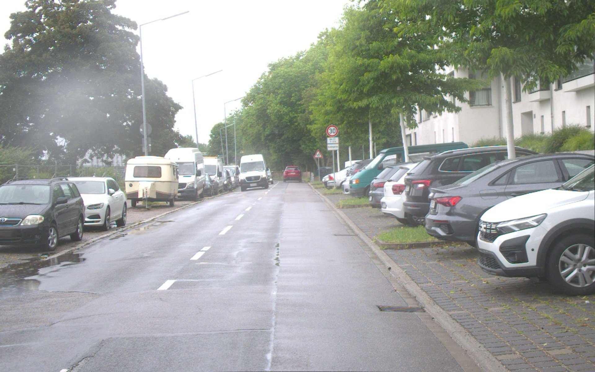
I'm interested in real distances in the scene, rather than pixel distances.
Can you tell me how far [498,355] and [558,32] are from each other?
1068 centimetres

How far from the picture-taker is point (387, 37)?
36.2 m

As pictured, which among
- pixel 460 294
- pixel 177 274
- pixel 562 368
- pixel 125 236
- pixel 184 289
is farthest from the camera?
pixel 125 236

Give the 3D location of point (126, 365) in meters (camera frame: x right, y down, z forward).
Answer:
(-1.36, 1.46, 8.52)

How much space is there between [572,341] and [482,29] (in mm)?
9998

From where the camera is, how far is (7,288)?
21570 millimetres

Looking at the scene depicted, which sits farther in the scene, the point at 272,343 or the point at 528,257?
the point at 528,257

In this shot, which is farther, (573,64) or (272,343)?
(573,64)

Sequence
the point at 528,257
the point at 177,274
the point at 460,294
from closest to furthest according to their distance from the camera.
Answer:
the point at 528,257, the point at 460,294, the point at 177,274

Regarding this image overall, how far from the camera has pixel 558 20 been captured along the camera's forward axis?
17578 mm

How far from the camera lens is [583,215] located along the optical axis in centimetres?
1088

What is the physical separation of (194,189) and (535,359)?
47.2 meters

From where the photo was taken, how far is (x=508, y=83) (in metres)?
17.3

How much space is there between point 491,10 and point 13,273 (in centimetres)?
946

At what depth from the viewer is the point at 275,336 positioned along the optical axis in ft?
31.6

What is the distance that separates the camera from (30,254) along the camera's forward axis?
896 inches

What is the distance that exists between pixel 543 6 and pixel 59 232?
11009 mm

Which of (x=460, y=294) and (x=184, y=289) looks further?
(x=184, y=289)

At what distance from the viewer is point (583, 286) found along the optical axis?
10791mm

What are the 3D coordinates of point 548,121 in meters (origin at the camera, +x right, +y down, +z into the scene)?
(12.41, -2.94, 52.02)

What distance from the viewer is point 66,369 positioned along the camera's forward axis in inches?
325

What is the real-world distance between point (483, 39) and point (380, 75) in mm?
18962

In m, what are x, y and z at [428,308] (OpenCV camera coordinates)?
(1.50, 1.41, 11.98)
